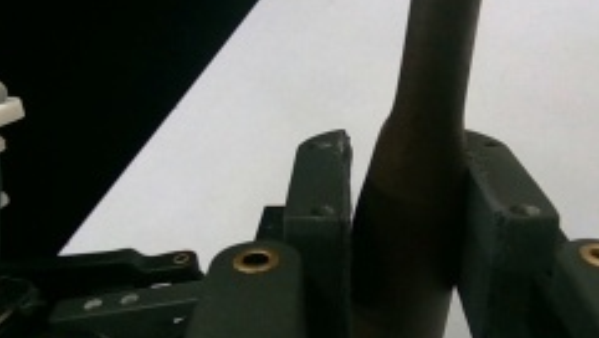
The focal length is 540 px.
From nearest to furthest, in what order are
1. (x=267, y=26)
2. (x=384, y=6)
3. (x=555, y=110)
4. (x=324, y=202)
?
(x=324, y=202) → (x=555, y=110) → (x=384, y=6) → (x=267, y=26)

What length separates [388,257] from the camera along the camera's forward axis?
0.284 feet

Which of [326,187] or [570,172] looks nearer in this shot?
[326,187]

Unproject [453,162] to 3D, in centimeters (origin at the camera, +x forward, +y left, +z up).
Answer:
(8.5, -2.5, 0.1)

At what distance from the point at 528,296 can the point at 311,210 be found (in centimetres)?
3.4

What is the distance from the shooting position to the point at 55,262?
0.168 meters

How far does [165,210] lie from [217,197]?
0.044 meters

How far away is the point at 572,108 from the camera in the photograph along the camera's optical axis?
22.2 cm

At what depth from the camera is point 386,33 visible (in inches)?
12.45

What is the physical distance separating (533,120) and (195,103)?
248 mm

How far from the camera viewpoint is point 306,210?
0.080 m

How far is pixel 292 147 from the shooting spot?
0.315 meters

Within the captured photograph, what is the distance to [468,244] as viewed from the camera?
85 mm

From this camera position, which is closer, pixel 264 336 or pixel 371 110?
pixel 264 336

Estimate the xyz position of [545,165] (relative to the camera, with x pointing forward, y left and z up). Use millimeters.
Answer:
(216, -103, 2)

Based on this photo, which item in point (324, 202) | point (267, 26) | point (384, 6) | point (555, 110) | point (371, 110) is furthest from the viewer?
point (267, 26)

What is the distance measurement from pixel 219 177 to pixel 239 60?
100 mm

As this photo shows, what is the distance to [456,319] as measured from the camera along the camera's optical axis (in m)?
0.205

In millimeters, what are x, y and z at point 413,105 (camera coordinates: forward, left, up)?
(84, -18, 10)

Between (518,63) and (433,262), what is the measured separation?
197mm

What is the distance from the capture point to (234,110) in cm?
36.8

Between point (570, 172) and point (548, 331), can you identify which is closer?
point (548, 331)

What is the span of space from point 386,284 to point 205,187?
26.8 centimetres
